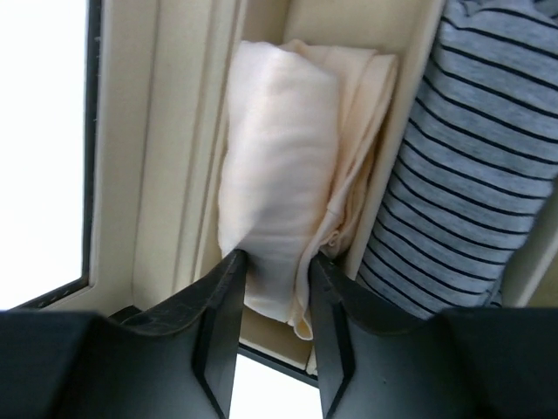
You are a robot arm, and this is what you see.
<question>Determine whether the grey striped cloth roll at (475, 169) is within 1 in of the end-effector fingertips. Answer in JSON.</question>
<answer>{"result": false}</answer>
